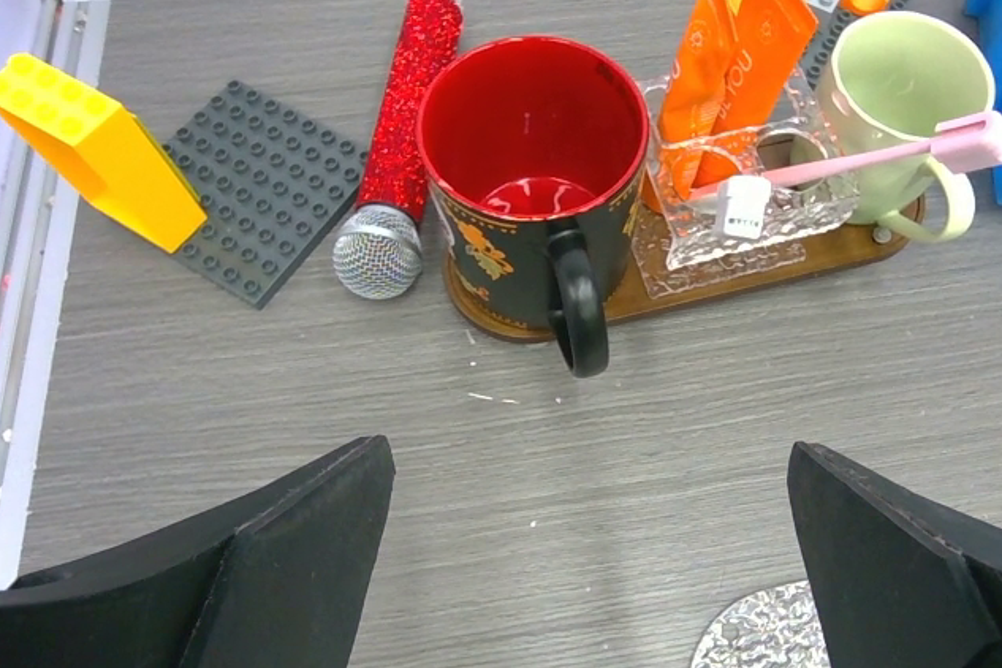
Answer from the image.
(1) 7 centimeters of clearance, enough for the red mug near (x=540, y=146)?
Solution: No
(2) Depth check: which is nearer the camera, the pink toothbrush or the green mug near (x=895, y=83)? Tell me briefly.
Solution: The pink toothbrush is nearer.
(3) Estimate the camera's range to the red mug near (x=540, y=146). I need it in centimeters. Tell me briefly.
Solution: Maybe 38.5 centimeters.
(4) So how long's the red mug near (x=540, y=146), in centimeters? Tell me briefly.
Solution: around 15.6 centimeters
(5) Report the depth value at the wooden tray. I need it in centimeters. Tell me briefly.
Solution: Maybe 40.2 centimeters.
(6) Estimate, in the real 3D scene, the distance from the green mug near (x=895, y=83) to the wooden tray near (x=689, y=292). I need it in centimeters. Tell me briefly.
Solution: 17.5 centimeters or so.
